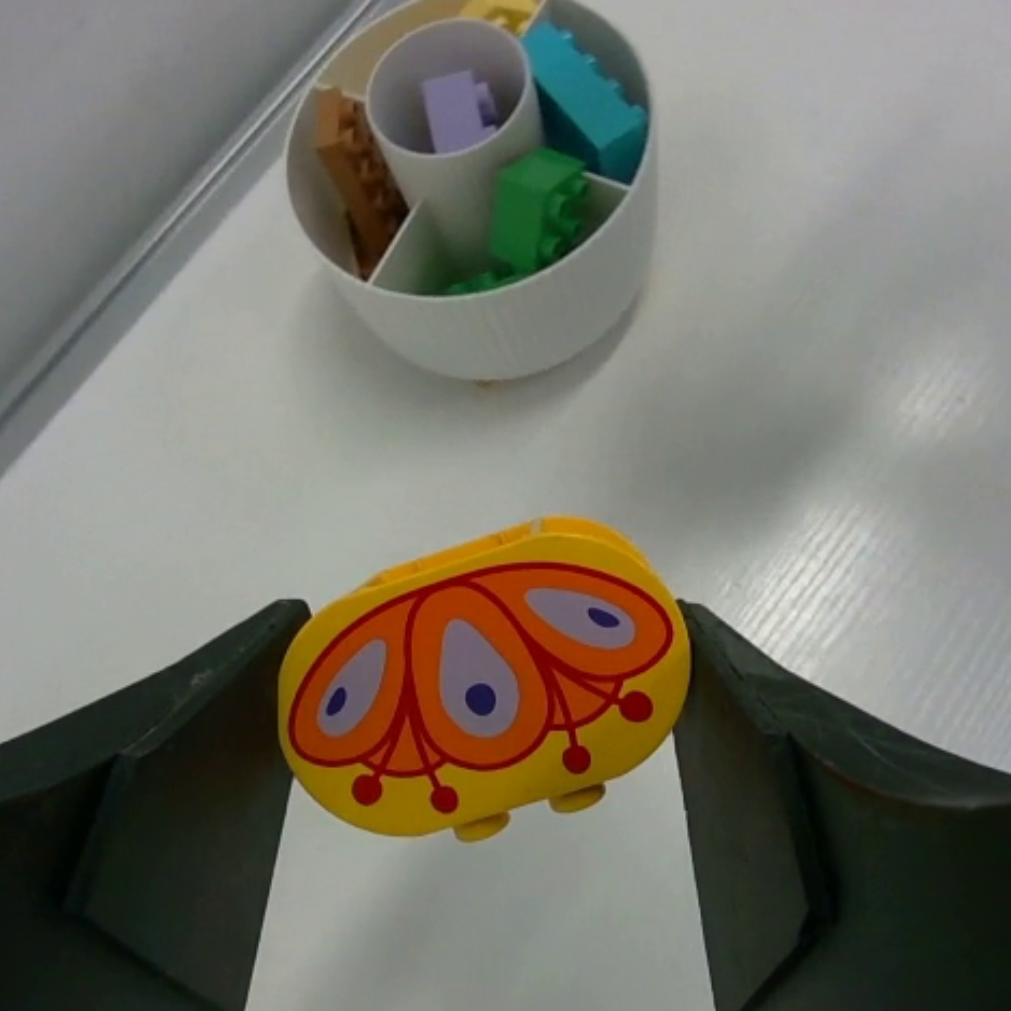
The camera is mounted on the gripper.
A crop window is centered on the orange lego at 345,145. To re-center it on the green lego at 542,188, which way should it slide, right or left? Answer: Right.
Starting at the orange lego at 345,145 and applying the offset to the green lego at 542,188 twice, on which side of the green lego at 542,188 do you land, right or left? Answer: Right.
